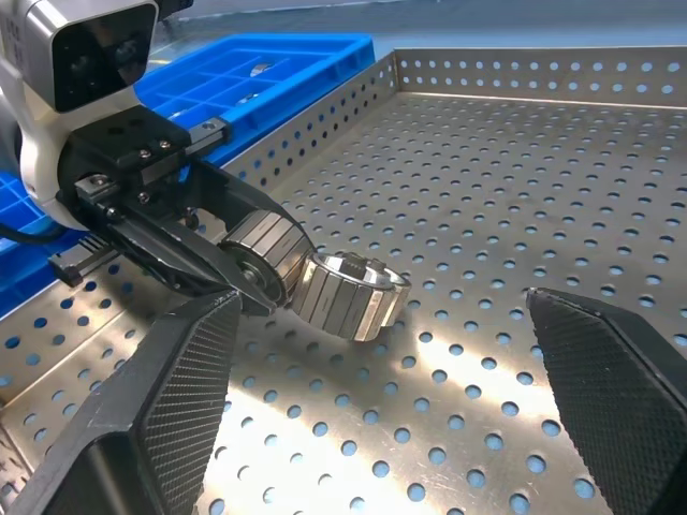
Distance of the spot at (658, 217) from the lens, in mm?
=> 236 mm.
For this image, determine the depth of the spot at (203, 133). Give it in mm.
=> 198 mm.
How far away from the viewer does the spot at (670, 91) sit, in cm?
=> 30 cm.
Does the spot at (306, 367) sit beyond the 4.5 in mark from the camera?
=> Yes.
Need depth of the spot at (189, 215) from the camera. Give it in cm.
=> 21 cm.
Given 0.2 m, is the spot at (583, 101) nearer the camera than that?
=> No.
